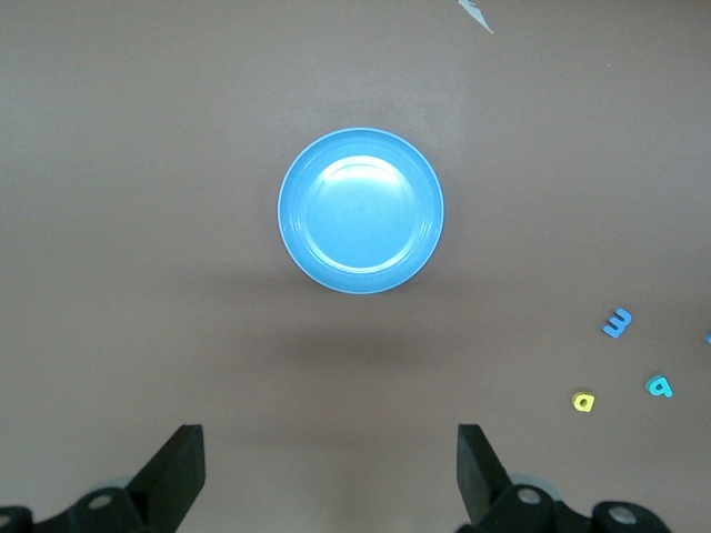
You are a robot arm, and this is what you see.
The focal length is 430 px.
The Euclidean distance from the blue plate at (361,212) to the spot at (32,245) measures 420 mm.
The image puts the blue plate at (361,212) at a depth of 529 mm.
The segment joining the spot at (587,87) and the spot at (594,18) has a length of 75 mm.
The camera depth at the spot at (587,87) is 508 mm.
